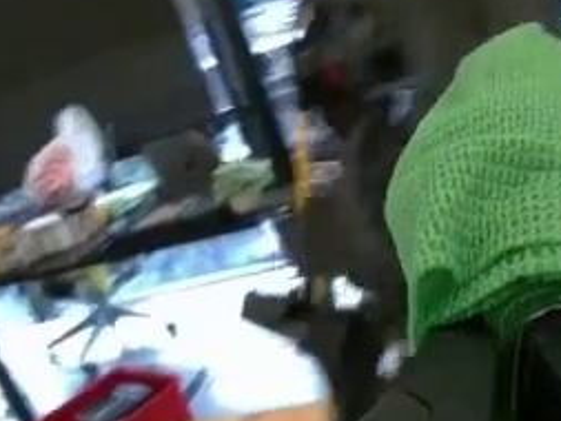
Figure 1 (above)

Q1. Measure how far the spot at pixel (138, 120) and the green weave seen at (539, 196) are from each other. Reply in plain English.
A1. Straight-line distance, the spot at pixel (138, 120) to the green weave seen at (539, 196): 3.72 m.

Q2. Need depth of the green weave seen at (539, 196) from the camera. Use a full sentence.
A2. The green weave seen at (539, 196) has a depth from the camera of 0.10 m.

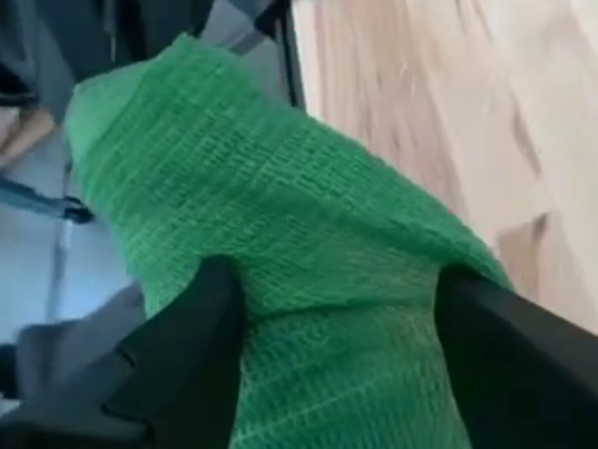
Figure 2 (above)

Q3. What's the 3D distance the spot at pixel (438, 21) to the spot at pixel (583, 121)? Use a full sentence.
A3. distance from the spot at pixel (438, 21) to the spot at pixel (583, 121) is roughly 0.12 m

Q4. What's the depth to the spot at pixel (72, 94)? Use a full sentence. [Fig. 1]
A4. From the look of it, the spot at pixel (72, 94) is 3.80 m from the camera.

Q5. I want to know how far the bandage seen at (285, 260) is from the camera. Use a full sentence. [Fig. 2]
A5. Measured from the camera, the bandage seen at (285, 260) is 0.10 m away.

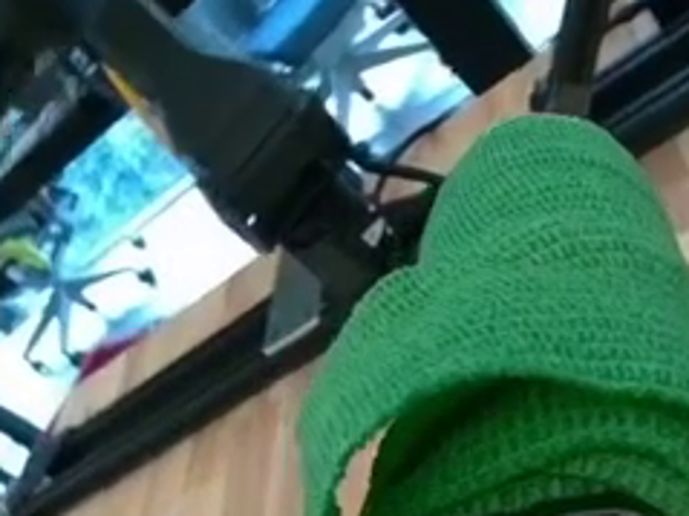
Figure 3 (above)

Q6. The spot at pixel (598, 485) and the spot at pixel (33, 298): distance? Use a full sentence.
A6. Going straight from the spot at pixel (598, 485) to the spot at pixel (33, 298) covers 3.89 m.

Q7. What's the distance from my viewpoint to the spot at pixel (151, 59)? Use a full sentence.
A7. From where the picture was taken, the spot at pixel (151, 59) is about 0.53 m away.

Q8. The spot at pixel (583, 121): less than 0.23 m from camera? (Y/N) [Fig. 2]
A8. N

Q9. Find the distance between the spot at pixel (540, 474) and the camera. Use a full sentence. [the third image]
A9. The camera sees the spot at pixel (540, 474) at a depth of 0.09 m.

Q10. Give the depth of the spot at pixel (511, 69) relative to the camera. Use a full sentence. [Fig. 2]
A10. In camera coordinates, the spot at pixel (511, 69) has a depth of 0.33 m.

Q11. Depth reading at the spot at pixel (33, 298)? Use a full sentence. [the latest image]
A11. The spot at pixel (33, 298) lies at roughly 3.77 m from the camera.

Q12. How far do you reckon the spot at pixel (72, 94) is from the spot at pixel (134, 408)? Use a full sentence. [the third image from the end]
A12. The spot at pixel (72, 94) and the spot at pixel (134, 408) are 1.79 m apart.

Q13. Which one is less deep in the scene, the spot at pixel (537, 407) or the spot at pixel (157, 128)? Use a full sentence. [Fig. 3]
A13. Of the spot at pixel (537, 407) and the spot at pixel (157, 128), nearest the camera position is the spot at pixel (537, 407).

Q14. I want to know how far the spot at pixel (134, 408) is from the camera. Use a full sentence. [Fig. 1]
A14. The depth of the spot at pixel (134, 408) is 2.65 m.

